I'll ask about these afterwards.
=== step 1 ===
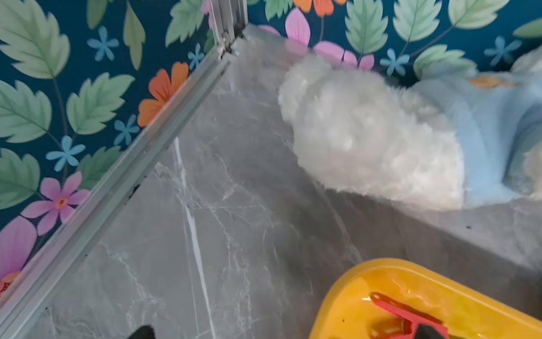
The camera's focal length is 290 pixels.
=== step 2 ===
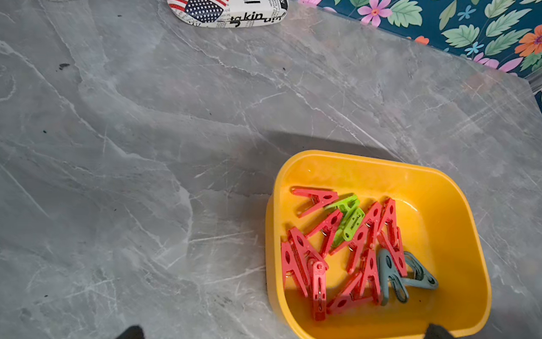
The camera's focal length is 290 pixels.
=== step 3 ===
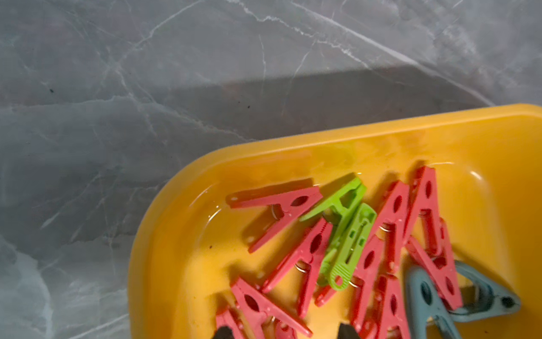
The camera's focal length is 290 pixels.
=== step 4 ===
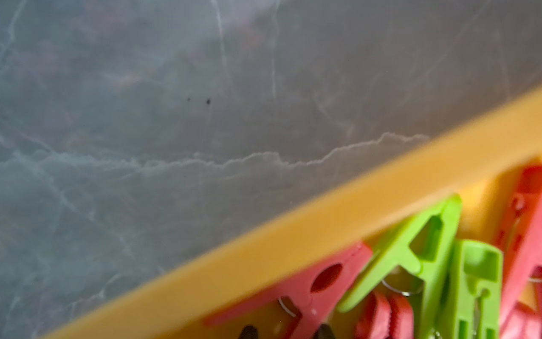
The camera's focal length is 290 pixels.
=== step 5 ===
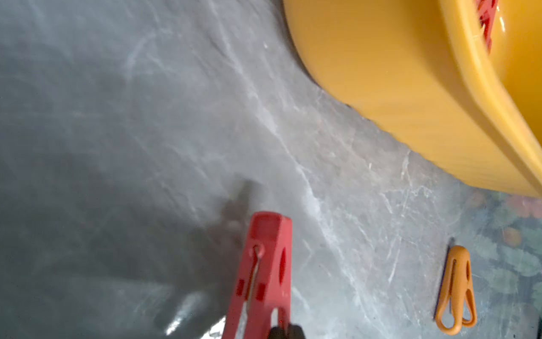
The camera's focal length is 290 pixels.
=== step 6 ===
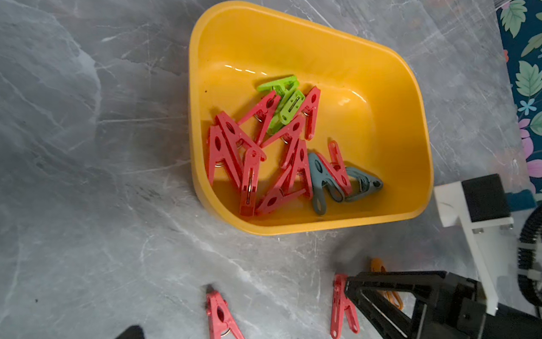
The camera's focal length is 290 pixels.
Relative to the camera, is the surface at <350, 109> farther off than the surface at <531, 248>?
Yes
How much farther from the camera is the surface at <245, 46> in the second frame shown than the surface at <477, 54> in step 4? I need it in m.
0.298 meters
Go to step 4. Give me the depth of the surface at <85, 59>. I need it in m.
0.109 meters
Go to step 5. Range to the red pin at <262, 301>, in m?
0.082 meters
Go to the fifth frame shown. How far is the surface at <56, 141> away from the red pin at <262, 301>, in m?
0.067 meters
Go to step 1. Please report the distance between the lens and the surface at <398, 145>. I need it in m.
0.172 meters
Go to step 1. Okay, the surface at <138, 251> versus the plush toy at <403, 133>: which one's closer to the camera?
The plush toy at <403, 133>
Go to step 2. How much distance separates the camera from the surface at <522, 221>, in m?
0.444 meters
